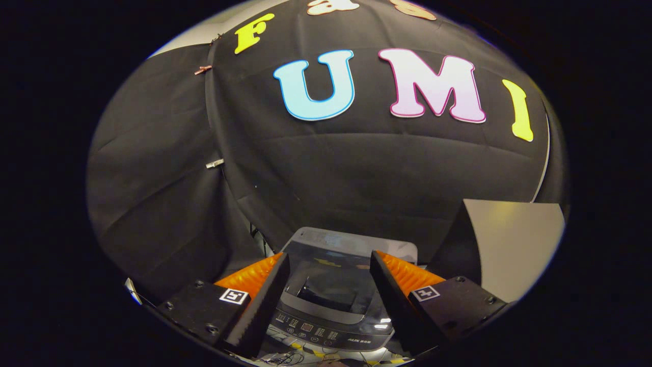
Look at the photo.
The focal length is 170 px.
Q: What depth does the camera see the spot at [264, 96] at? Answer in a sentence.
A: It's roughly 57.3 cm from the lens.
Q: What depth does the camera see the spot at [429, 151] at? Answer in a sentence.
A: It's roughly 48.3 cm from the lens.
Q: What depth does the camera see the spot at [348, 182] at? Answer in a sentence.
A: It's roughly 67.1 cm from the lens.
